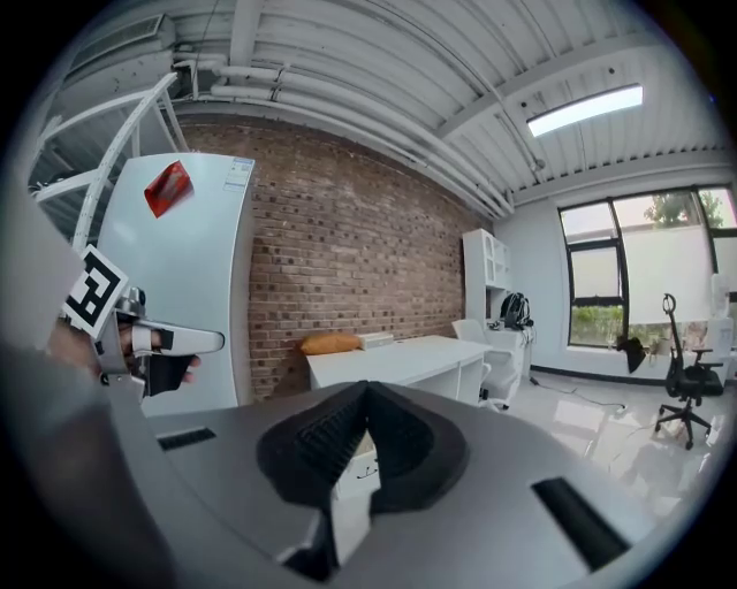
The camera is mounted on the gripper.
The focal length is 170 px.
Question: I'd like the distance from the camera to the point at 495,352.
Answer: Maybe 1.49 metres.

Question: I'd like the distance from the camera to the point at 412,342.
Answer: Maybe 1.35 metres.

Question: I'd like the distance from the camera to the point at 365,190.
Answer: Maybe 1.32 metres.

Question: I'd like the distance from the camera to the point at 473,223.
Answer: Maybe 2.21 metres.

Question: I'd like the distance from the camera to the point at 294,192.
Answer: Maybe 1.03 metres.

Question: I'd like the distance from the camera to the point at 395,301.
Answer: Maybe 1.44 metres.

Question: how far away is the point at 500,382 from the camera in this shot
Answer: The depth is 1.09 metres.

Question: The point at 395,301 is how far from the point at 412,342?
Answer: About 0.36 metres apart.

